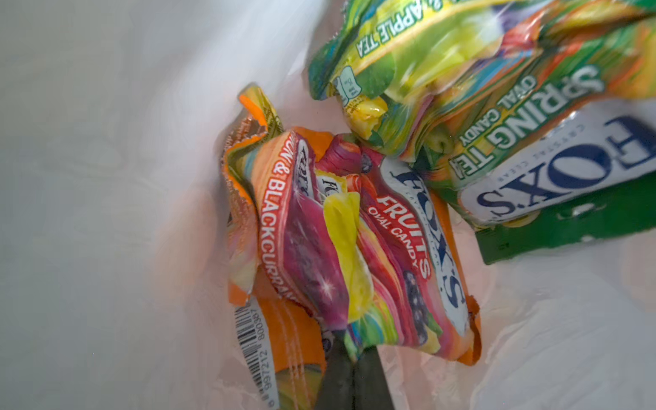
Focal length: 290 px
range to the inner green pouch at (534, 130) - 9cm
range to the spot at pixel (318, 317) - 9cm
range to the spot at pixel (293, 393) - 9cm
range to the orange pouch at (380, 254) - 10cm
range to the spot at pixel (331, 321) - 9cm
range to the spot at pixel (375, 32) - 10cm
